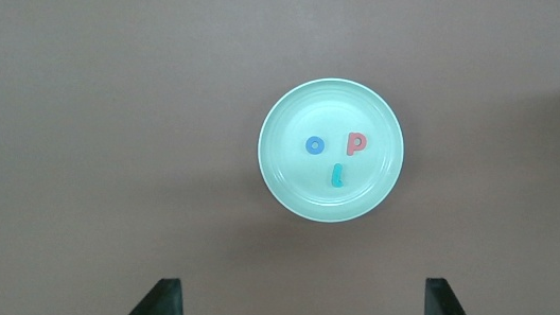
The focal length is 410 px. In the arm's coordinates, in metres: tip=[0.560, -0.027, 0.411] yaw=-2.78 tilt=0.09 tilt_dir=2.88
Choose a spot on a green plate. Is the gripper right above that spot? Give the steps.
Green plate: pixel (331, 138)
Going straight down, the gripper lands at: (302, 136)
Error right in the image ≈ 0.040 m
Error up in the image ≈ -0.004 m
Image right, in the arm's axes = (cos(yaw), sin(yaw)) = (cos(-2.78), sin(-2.78)) = (-0.935, -0.354)
Image up, in the arm's axes = (-sin(yaw), cos(yaw)) = (0.354, -0.935)
Move = error right · image right + error up · image up = 0.040 · (-0.935, -0.354) + (-0.004) · (0.354, -0.935) = (-0.039, -0.010) m
New position = tip + move = (0.560, -0.027) + (-0.039, -0.010) = (0.521, -0.037) m
Distance to move = √((-0.039)² + (-0.010)²) = 0.040 m
Lined up (within 0.02 m)? 0.040 ≥ 0.02, so no
